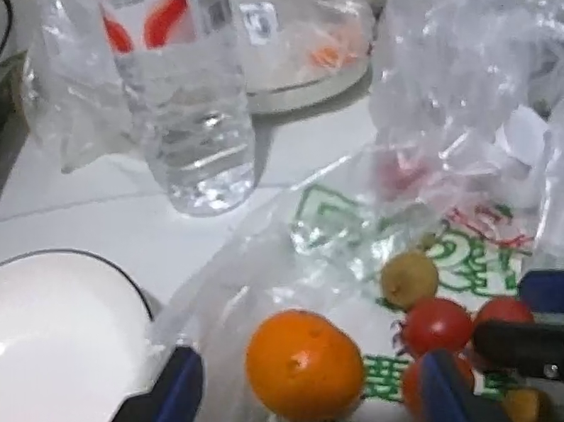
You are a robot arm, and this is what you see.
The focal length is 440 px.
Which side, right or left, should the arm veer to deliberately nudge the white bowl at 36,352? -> left
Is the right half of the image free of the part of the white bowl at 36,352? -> yes
